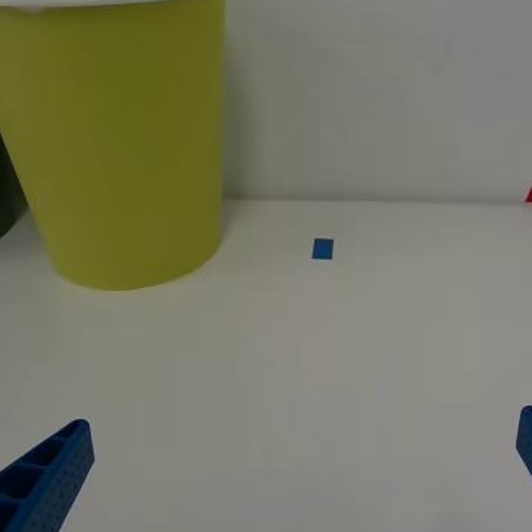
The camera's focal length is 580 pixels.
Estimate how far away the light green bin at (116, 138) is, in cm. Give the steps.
Actual span ≈ 17.0 cm
Edges: (0, 130), (222, 130)
Span in pixels = 222 - 0 = 222 px
Distance from the camera = focal length × actual span / span in pixels = 580 × 17.0 / 222 = 44.4 cm
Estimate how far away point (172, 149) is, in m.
0.446
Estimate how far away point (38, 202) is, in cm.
46.2
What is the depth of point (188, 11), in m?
0.394
